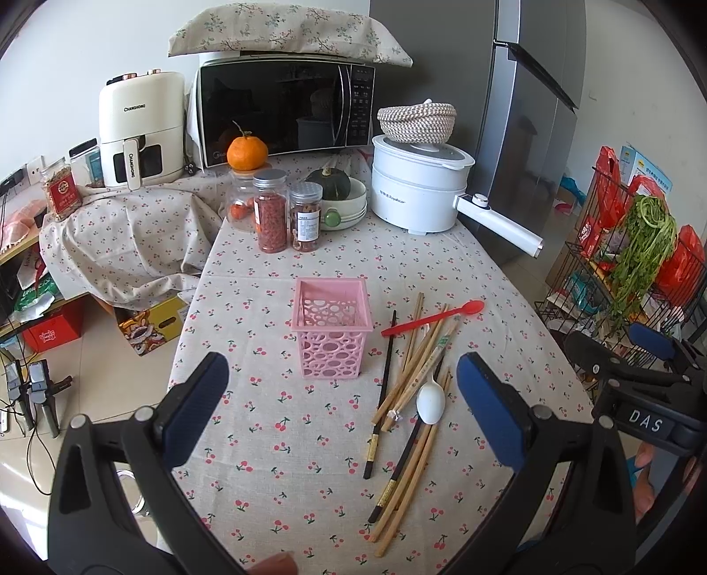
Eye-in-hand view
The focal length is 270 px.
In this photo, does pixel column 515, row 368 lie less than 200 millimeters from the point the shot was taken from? no
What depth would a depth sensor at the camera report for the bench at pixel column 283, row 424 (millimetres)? 262
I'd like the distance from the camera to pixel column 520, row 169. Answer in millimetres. 652
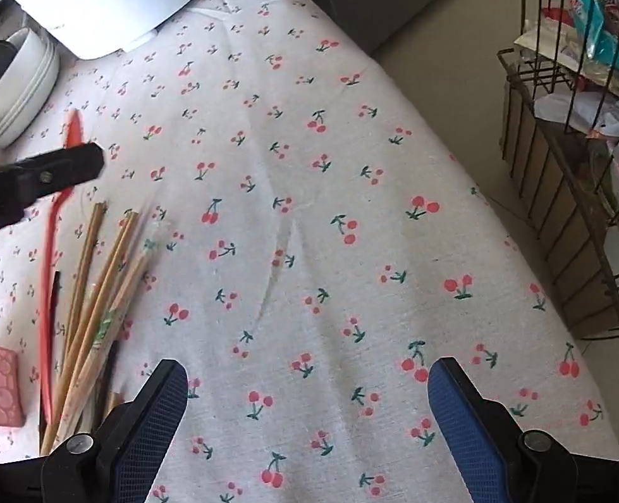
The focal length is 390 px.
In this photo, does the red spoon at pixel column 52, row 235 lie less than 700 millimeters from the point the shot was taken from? yes
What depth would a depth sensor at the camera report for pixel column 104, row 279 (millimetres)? 236
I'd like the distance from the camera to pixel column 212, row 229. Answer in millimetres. 230
